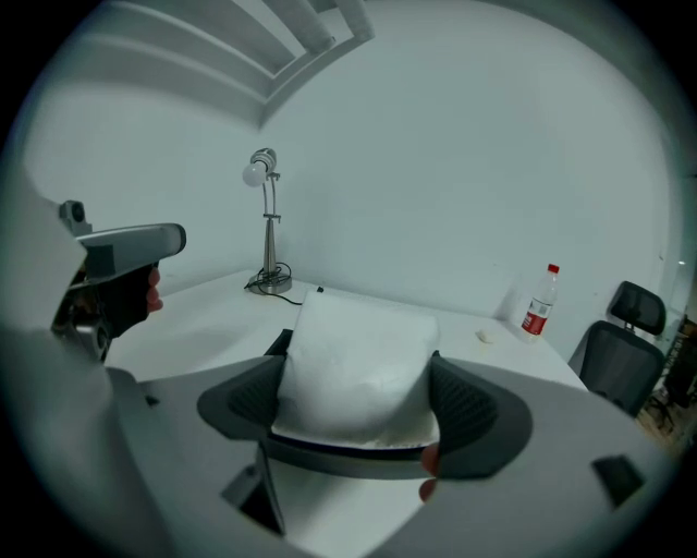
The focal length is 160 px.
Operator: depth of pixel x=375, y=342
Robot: 7.3 cm
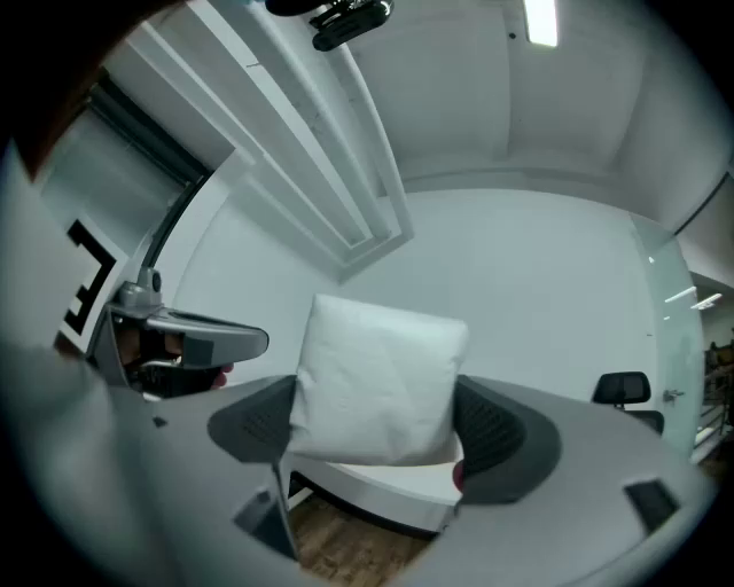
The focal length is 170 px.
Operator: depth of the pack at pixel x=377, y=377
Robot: 7.0 cm
